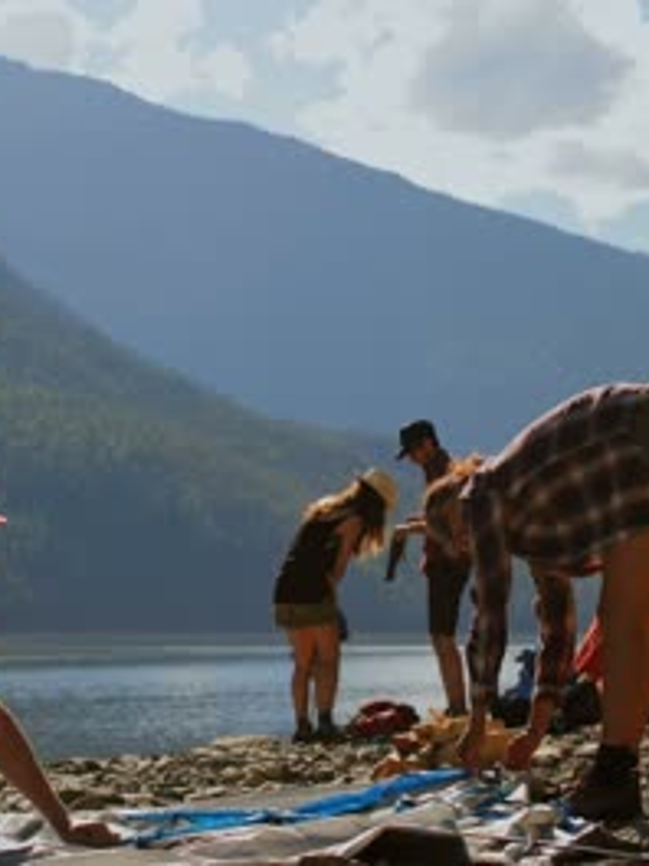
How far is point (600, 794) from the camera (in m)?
7.46
